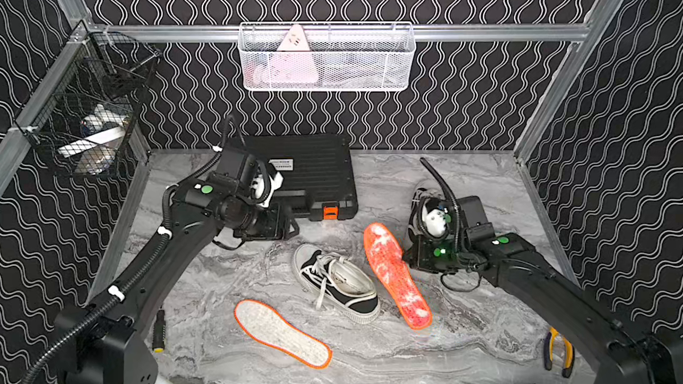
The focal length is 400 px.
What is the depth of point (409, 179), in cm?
116.7
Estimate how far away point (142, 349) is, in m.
0.442
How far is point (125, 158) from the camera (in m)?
1.185
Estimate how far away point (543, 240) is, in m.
1.035
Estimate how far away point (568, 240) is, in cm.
104.8
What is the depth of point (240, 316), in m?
0.904
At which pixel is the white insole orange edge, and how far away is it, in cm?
(262, 321), 89.1 cm
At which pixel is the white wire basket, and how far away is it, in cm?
(299, 56), 94.2 cm
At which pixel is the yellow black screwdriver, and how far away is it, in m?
(159, 320), 0.884 m
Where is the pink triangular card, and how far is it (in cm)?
(302, 68), 88.9 cm
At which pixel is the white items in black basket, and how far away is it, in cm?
(102, 131), 76.3 cm
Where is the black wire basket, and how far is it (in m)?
(81, 122), 0.854 m
